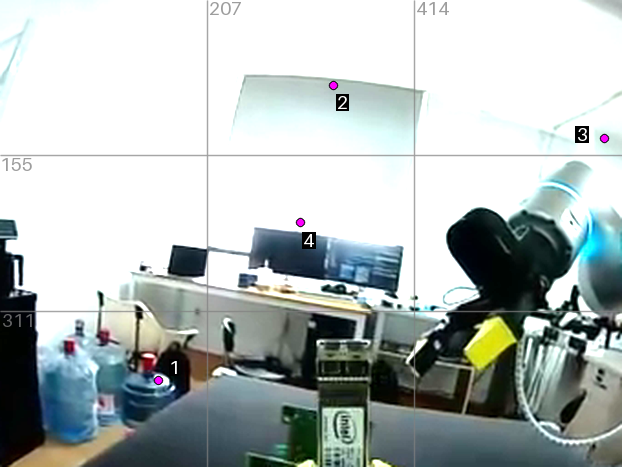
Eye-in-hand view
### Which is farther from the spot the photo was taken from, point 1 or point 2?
Looks like point 2.

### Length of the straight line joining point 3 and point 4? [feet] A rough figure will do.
Best guess: 9 feet.

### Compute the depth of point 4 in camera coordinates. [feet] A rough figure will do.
The depth is 10 feet.

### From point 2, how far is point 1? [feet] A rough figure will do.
They're about 9 feet apart.

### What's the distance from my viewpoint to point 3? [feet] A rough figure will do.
It's 8 feet away.

